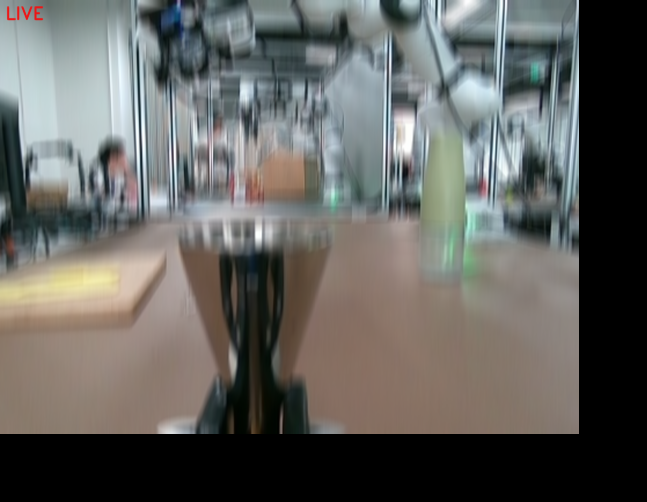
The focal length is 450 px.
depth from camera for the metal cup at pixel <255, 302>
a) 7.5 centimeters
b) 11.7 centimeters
b
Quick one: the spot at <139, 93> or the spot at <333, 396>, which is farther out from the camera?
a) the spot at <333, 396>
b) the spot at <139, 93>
b
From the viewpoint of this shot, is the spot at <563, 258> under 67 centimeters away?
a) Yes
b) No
b
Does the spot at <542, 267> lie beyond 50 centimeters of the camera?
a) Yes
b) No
a
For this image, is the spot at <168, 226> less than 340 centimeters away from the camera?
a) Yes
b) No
a
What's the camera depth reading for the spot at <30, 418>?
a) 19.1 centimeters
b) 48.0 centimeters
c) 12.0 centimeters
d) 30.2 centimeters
d
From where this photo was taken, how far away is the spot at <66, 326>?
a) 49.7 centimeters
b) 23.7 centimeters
a
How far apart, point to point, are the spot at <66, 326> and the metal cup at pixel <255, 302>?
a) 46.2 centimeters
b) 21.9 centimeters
a
